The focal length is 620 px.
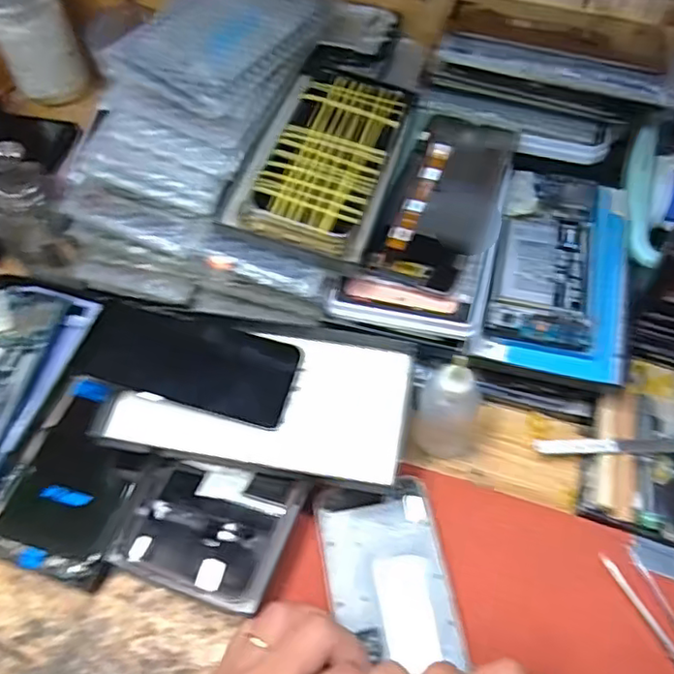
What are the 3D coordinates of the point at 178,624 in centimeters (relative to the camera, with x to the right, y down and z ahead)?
(-9.5, 17.2, 36.9)

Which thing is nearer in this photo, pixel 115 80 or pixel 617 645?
pixel 617 645

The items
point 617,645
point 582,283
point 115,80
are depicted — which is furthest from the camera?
point 582,283

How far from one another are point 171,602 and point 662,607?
28.9cm

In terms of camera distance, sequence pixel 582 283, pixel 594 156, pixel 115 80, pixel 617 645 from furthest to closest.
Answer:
pixel 594 156 → pixel 582 283 → pixel 115 80 → pixel 617 645

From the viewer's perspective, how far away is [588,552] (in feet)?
1.252

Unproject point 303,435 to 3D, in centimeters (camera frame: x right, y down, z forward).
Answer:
(-2.1, 6.2, 39.2)

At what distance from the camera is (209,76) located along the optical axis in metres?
0.382

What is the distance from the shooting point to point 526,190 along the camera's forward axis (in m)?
0.470

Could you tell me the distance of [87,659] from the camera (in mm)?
359

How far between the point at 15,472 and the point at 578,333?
1.269ft

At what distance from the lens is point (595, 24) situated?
1.518ft

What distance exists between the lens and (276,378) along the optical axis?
0.416 metres

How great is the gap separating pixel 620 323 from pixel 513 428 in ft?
0.337

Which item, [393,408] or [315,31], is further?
[315,31]

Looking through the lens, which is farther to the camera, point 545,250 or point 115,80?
point 545,250

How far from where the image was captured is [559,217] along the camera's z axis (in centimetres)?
45.9

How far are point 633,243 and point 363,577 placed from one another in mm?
287

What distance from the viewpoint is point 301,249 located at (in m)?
0.390

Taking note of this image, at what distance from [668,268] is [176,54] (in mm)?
344

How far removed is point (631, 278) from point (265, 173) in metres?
0.276

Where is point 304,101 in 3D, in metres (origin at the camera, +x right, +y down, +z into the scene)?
(-0.023, -0.171, 0.446)

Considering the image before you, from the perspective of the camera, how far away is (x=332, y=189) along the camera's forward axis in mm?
407
